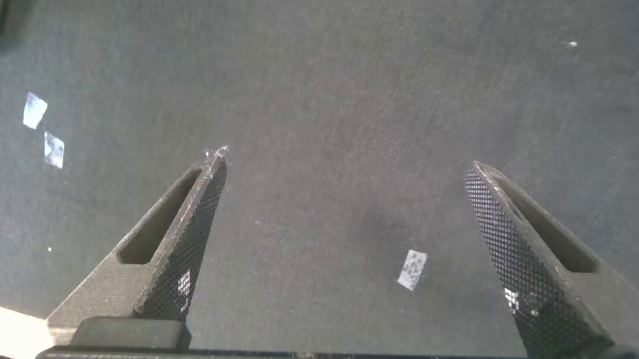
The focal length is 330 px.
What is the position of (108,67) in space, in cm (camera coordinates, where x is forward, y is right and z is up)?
(25.1, -16.3, 9.1)

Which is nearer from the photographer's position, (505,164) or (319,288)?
(505,164)

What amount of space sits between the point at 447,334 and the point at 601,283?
191mm

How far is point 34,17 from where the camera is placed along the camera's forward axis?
260 mm

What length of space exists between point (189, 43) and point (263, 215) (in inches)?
5.41

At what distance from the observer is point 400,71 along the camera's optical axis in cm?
21.3

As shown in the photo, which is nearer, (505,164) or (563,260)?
(563,260)

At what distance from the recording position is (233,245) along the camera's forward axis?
0.263 metres

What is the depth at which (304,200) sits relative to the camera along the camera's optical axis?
0.793ft

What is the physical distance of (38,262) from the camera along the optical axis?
1.021 feet

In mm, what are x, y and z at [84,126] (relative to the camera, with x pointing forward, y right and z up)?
(268, -194, 48)

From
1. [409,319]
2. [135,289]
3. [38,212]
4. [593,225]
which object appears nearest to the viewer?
[135,289]

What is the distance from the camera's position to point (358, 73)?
0.708 ft

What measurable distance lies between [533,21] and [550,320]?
0.623 ft

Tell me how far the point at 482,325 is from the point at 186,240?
0.232m

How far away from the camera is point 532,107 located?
20.3 cm

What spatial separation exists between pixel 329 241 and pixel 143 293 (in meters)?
0.180

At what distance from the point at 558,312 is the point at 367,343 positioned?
20.6 centimetres

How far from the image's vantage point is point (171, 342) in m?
0.064

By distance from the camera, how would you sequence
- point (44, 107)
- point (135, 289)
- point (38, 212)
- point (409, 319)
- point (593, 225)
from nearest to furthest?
point (135, 289) → point (593, 225) → point (409, 319) → point (44, 107) → point (38, 212)

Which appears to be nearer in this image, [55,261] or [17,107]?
[17,107]

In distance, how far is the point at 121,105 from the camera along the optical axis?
25.5 centimetres

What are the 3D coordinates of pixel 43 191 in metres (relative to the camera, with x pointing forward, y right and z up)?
(0.293, -0.250, -0.008)
